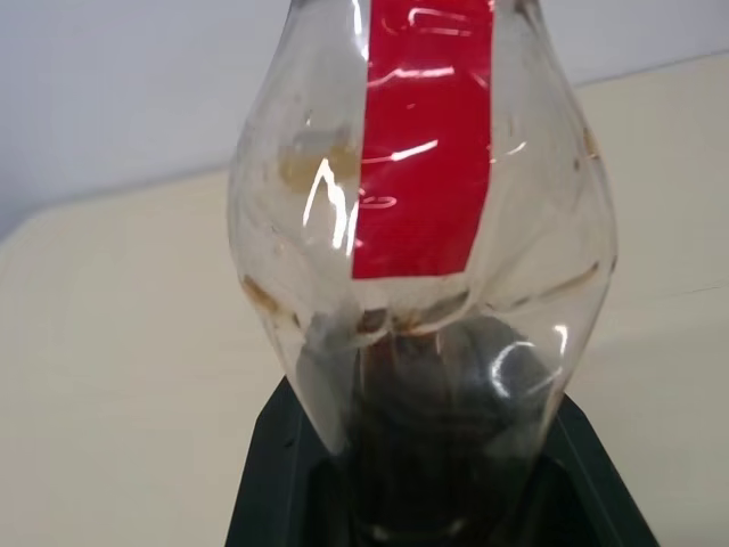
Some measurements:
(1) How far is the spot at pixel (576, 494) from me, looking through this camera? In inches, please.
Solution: 2.4 in.
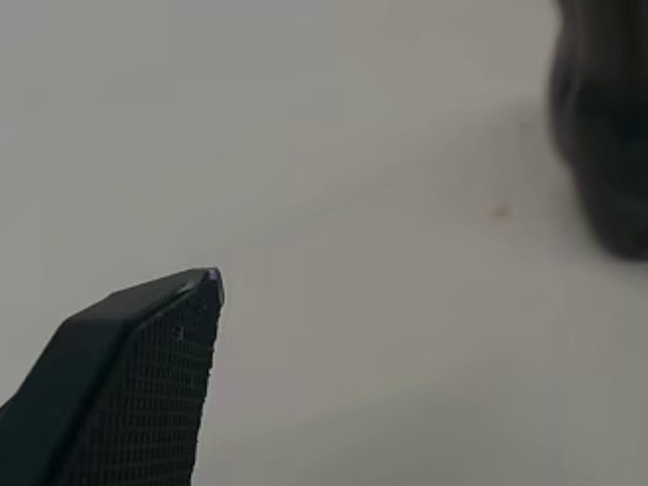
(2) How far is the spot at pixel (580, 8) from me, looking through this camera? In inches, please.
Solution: 5.2 in.
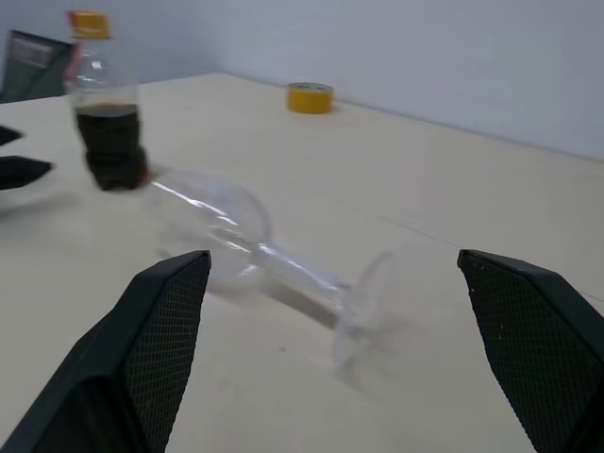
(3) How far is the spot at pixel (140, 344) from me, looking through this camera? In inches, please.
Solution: 2.4 in.
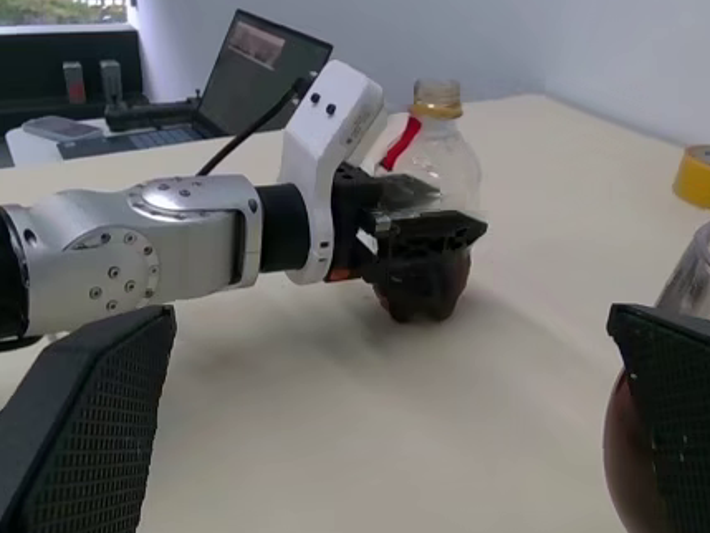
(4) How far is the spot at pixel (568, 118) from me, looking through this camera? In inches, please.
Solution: 33.5 in.
